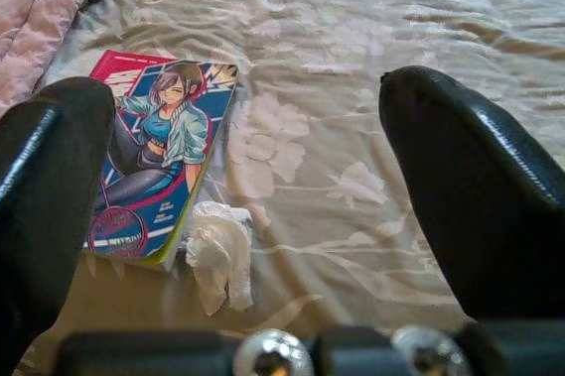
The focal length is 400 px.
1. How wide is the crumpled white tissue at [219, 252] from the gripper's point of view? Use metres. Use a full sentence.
The width of the crumpled white tissue at [219, 252] is 0.045 metres.
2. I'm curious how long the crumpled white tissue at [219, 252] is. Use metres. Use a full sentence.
Physically, the crumpled white tissue at [219, 252] is about 0.074 metres in length.
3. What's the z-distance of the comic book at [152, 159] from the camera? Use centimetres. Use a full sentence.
Along the camera's viewing axis, the comic book at [152, 159] is 32.3 centimetres out.
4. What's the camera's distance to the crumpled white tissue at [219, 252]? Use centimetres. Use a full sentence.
The range from the camera to the crumpled white tissue at [219, 252] is 28.0 centimetres.
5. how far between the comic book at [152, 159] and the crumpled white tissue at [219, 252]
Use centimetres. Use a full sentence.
As the crow flies, the comic book at [152, 159] to the crumpled white tissue at [219, 252] is 9.7 centimetres.
